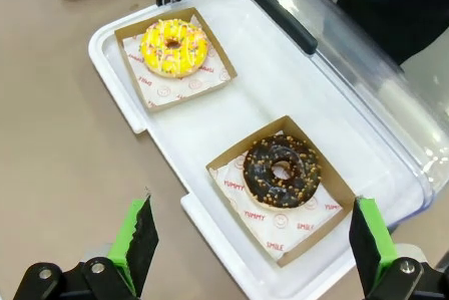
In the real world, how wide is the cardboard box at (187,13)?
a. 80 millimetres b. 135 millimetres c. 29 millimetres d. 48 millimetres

b

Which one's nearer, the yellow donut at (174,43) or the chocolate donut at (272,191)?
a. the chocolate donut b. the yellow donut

a

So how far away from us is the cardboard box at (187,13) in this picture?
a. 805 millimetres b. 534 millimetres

b

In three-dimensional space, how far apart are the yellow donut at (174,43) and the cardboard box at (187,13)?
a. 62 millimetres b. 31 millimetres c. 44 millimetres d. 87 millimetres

a

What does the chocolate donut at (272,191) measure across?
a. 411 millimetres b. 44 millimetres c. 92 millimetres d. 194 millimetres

c

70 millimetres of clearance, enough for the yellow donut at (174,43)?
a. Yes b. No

b

